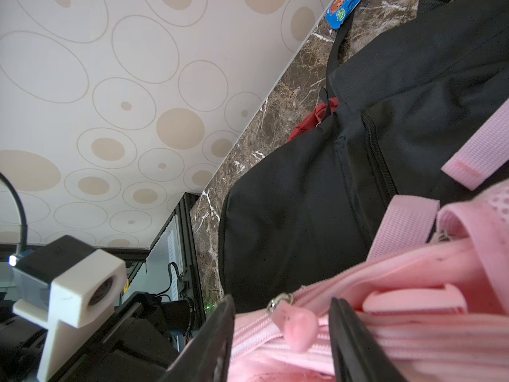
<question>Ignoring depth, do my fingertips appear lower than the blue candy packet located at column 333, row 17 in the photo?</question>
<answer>Yes.</answer>
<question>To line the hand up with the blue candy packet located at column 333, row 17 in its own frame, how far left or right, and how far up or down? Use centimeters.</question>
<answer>Right by 8.3 cm, up by 16.9 cm.</answer>
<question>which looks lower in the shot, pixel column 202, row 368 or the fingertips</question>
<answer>Pixel column 202, row 368.</answer>
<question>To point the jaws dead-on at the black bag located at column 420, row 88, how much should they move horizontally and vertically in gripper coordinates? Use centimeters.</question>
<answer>Right by 12.0 cm, up by 7.8 cm.</answer>
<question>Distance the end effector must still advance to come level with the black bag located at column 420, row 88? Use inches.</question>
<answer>5.7 in.</answer>
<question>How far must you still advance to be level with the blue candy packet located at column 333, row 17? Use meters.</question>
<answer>0.385 m.</answer>
